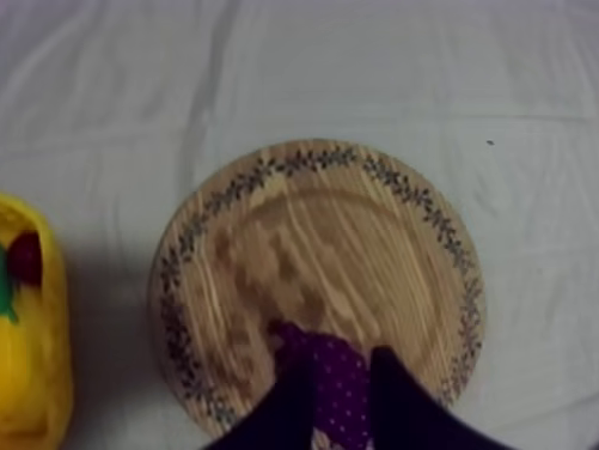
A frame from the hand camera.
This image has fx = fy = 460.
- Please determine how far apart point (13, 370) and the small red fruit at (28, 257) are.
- 5.1 inches
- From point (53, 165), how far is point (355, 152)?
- 12.9 inches
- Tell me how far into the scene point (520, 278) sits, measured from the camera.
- 18.5 inches
